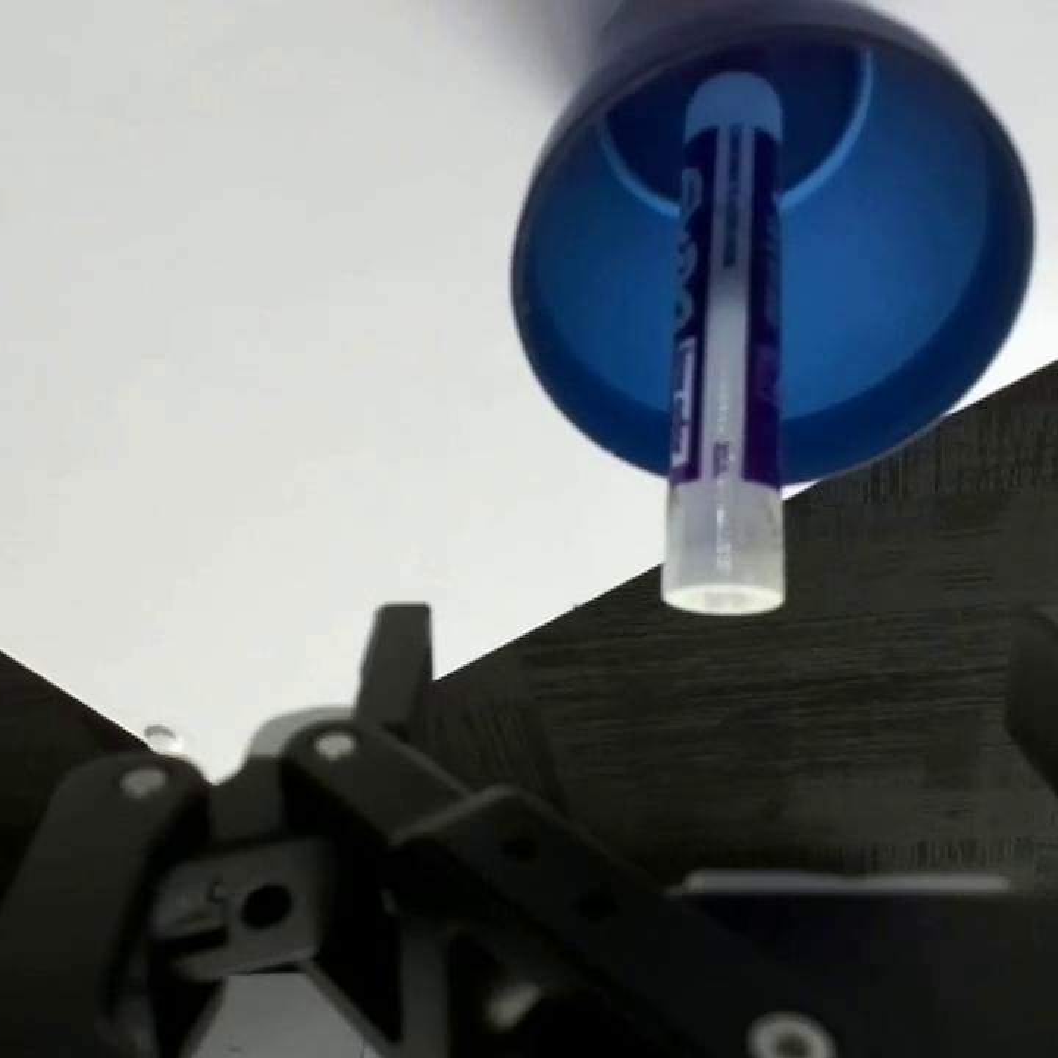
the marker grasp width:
1.7 centimeters
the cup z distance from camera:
18.6 centimeters
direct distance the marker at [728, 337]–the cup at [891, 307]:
3.4 centimeters
